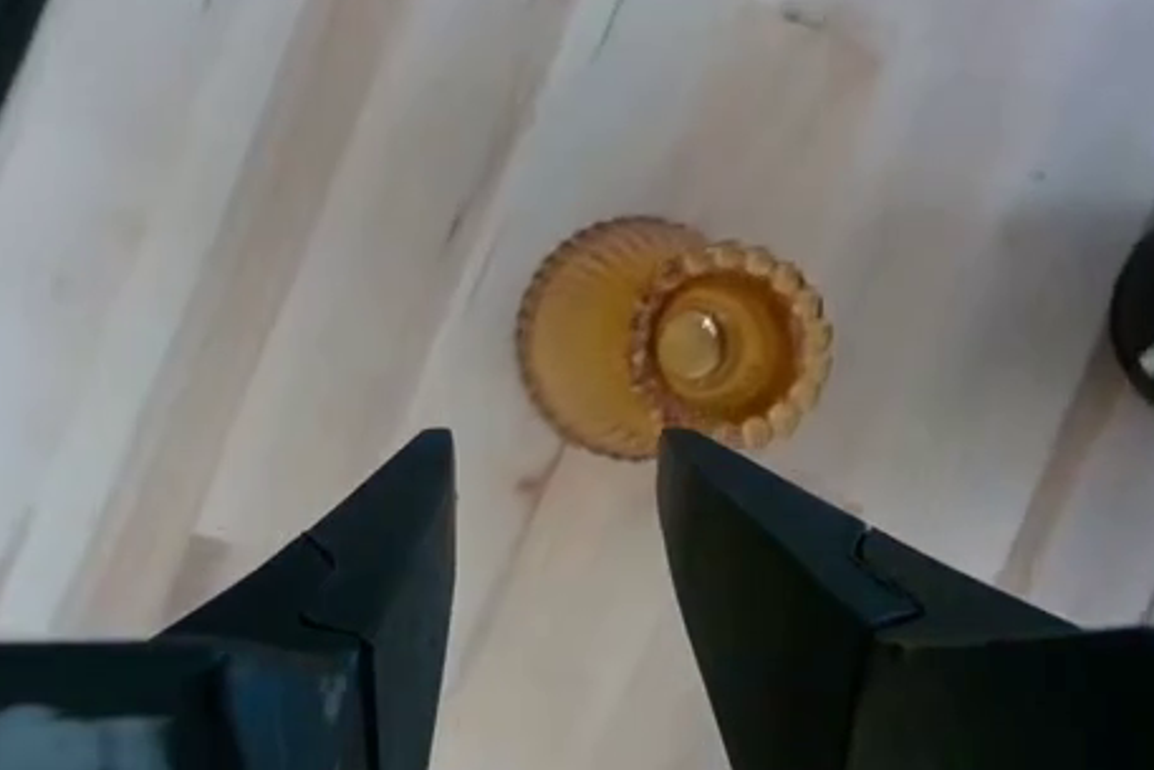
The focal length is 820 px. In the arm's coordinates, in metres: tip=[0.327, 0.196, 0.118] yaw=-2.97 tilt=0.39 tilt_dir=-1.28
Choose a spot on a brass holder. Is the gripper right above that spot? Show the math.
Brass holder: pixel (670, 324)
Going straight down, the gripper lands at: (555, 409)
Offset right in the image ≈ 0.019 m
Offset up in the image ≈ 0.020 m
Image right, in the arm's axes = (cos(yaw), sin(yaw)) = (cos(-2.97), sin(-2.97)) = (-0.985, -0.171)
Image up, in the arm's axes = (-sin(yaw), cos(yaw)) = (0.171, -0.985)
Move = offset right × image right + offset up × image up = 0.019 × (-0.985, -0.171) + 0.020 × (0.171, -0.985) = (-0.015, -0.023) m
Goal = tip + move = (0.327, 0.196) + (-0.015, -0.023) = (0.312, 0.173) m
Distance to move = √((-0.015)² + (-0.023)²) = 0.027 m
Lined up (within 0.02 m)? 0.027 ≥ 0.02, so no
